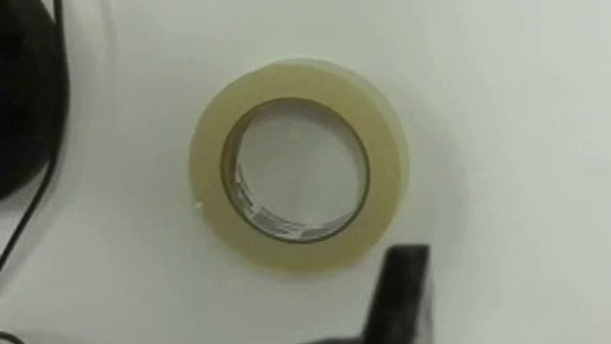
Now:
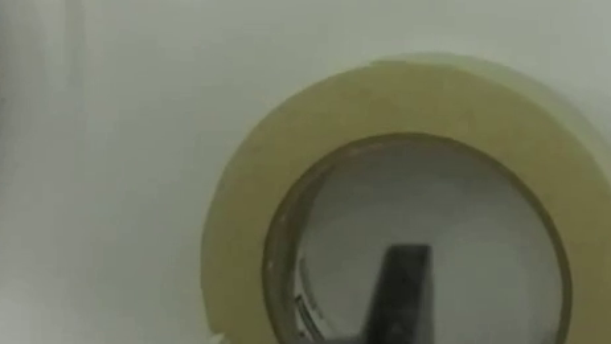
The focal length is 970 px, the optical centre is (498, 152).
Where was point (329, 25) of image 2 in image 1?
[246, 47]
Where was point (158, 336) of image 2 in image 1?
[165, 211]
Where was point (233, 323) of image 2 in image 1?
[208, 195]
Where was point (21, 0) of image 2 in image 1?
[83, 41]
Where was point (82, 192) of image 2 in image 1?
[120, 138]
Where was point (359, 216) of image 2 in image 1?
[267, 140]
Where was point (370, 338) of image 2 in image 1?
on the gripper
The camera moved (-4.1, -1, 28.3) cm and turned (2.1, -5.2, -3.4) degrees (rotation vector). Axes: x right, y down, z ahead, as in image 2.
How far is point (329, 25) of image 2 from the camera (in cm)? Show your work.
In image 1: (246, 47)
Lens distortion: small
Without the rotation = (246, 47) rotated by (-2.1, 5.2, 3.4) degrees = (344, 73)
Parallax in y = 73 - 25 = 48 px
Pixels from centre = 73 - 152 = -79 px
Depth = (focal length * move down - pixels from centre * move ahead) / parallax = (970 * (-1) - (-79) * 28.3) / 48 = (-970 - (-2235.7)) / 48 = 1265.7 / 48 = 26.4 cm
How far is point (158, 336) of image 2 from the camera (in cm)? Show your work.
In image 1: (165, 211)
Lens distortion: small
Without the rotation = (165, 211) rotated by (-2.1, 5.2, 3.4) degrees = (256, 228)
Parallax in y = 228 - 336 = -108 px
Pixels from centre = 228 - 152 = 76 px
Depth = (focal length * move down - pixels from centre * move ahead) / parallax = (970 * (-1) - 76 * 28.3) / (-108) = (-970 - 2150.8) / (-108) = -3120.8 / (-108) = 28.9 cm
